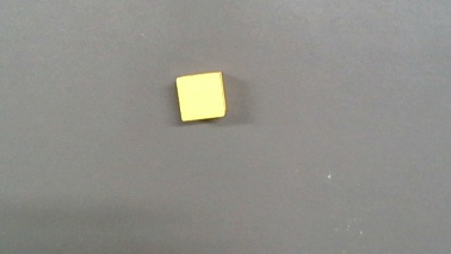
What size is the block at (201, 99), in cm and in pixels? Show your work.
Actual size ≈ 5.1 cm
Edge pixels: (198, 74), (204, 118)
Apparent size = √((204 − 198)² + (118 − 74)²) = 44 px
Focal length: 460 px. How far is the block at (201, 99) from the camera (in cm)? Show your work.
Distance = focal length × actual size ÷ apparent size = 460 × 5.1 ÷ 44 = 53.3 cm
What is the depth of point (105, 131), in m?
0.59
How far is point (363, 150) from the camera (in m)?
0.58
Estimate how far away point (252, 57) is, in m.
0.57
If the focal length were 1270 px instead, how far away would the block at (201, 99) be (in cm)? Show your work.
Distance = focal length × actual size ÷ apparent size = 1270 × 5.1 ÷ 44 = 147.2 cm
